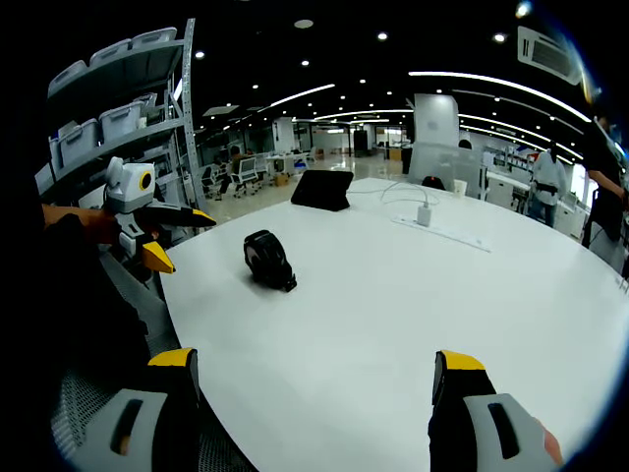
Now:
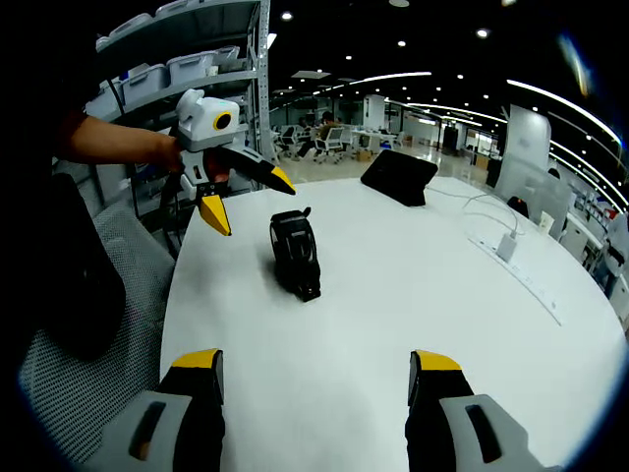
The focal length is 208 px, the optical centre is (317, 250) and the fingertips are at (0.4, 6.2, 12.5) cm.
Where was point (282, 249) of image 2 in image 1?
[262, 257]
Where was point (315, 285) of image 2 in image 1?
[291, 278]
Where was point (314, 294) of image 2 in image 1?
[292, 285]
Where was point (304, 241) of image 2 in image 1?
[277, 248]
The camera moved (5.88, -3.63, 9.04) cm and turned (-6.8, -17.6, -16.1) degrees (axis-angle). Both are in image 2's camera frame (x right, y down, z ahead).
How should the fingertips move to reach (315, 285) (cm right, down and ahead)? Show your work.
In image 1: (291, 278)
Lens distortion: small
Without the rotation = (291, 278) rotated by (6.8, 17.6, 16.1) degrees = (351, 254)
Parallax in x = 351 - 315 = 36 px
Pixels from centre = 351 - 317 = 34 px
Depth = (focal length × move right - pixels from centre × move ahead) / parallax = (208 × 5.88 - 34 × 9.04) / 36 = (1223.04 - 307.36) / 36 = 915.68 / 36 = 25.4 cm
Right of the camera = (x - centre x) × depth / focal length = (315 - 317) × 25.4 / 208 = -0.2 cm
Down from the camera = (y - centre y) × depth / focal length = (285 - 250) × 25.4 / 208 = 4.3 cm
From the fingertips = (right, down, depth) - fingertips = (-0.2, 4.3, 25.4) - (0.4, 6.2, 12.5) = (-0.6, -1.9, 12.9) cm
Would closing now pinch that exact spot? no
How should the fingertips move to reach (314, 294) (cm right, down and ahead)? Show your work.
In image 1: (292, 285)
Lens distortion: small
Without the rotation = (292, 285) rotated by (6.8, 17.6, 16.1) degrees = (350, 261)
Parallax in x = 350 - 314 = 36 px
Pixels from centre = 350 - 317 = 33 px
Depth = (focal length × move right - pixels from centre × move ahead) / parallax = (208 × 5.88 - 33 × 9.04) / 36 = (1223.04 - 298.32) / 36 = 924.72 / 36 = 25.7 cm
Right of the camera = (x - centre x) × depth / focal length = (314 - 317) × 25.7 / 208 = -0.4 cm
Down from the camera = (y - centre y) × depth / focal length = (294 - 250) × 25.7 / 208 = 5.4 cm
From the fingertips = (right, down, depth) - fingertips = (-0.4, 5.4, 25.7) - (0.4, 6.2, 12.5) = (-0.8, -0.8, 13.2) cm
Would closing now pinch that exact spot? no
